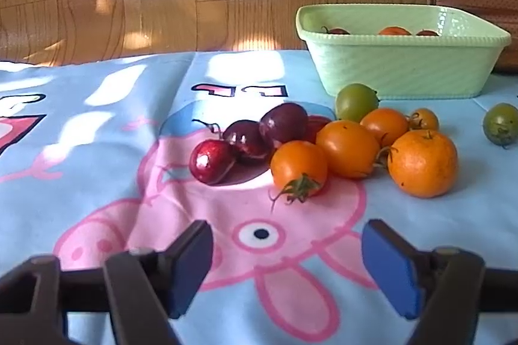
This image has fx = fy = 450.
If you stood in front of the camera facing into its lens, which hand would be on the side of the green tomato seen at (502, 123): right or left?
left
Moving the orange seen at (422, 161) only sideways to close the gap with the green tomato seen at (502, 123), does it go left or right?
right
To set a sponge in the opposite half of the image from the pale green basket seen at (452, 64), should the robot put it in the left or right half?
left
